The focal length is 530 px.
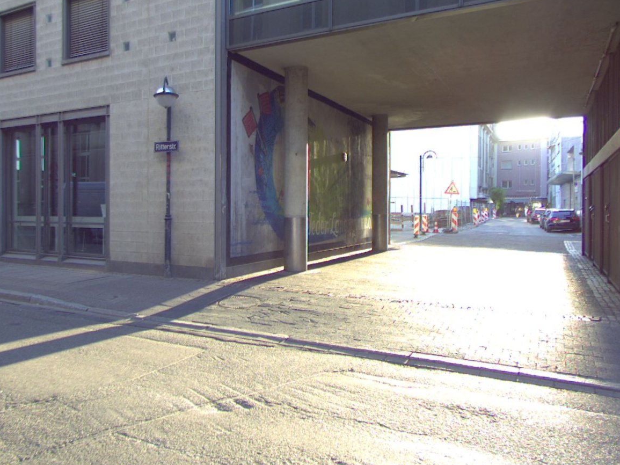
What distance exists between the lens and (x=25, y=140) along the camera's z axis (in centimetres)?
1431

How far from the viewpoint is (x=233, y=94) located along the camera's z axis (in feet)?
32.9

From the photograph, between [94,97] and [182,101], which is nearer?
[182,101]

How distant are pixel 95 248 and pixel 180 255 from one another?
8.41 feet

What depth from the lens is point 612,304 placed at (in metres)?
8.26

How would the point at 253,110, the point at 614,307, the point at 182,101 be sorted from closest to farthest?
the point at 614,307 → the point at 182,101 → the point at 253,110

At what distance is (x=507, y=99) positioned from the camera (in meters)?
16.1

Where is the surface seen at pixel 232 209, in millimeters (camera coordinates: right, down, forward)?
(-1482, -412, 10051)

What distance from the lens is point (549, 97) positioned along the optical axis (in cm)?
1602

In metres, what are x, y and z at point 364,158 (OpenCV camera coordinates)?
(1.72, -2.33, 17.76)

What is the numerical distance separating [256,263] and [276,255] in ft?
3.03

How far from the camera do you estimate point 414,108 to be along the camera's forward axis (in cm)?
1716

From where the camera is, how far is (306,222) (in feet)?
37.6

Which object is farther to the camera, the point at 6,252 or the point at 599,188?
the point at 599,188

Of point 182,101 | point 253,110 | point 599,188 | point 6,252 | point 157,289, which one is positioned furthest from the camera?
point 599,188

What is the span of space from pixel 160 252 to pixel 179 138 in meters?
2.23

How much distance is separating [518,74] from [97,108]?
9489 millimetres

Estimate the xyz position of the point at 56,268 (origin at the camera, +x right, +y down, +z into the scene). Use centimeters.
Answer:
(-547, 76, 1088)

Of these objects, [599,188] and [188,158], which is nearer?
[188,158]

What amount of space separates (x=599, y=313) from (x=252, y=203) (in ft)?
19.8

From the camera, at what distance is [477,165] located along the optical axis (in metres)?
81.8

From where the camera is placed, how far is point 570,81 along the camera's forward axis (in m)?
13.9

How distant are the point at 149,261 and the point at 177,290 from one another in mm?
1976
